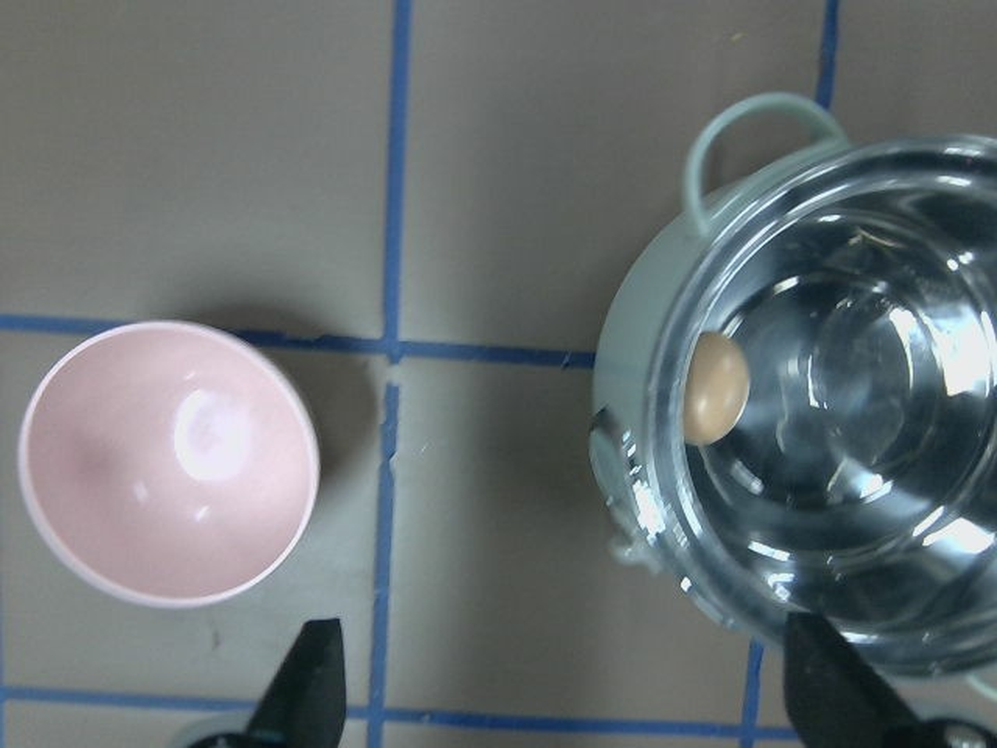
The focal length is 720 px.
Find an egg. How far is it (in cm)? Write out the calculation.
Pixel: (718, 381)
Opposite edges: (711, 443), (722, 335)
Size in pixels = sqrt((722 - 711)**2 + (443 - 335)**2) = 109 px
True size ~ 5.7 cm
Distance from the camera = focal length * true size / size in pixels = 720 * 5.7 / 109 = 37.7 cm
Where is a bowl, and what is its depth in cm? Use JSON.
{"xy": [167, 452], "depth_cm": 43.0}
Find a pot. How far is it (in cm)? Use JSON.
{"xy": [843, 505], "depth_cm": 41.9}
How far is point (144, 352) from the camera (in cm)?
40.4
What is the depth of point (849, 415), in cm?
42.6
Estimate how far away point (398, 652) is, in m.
0.478
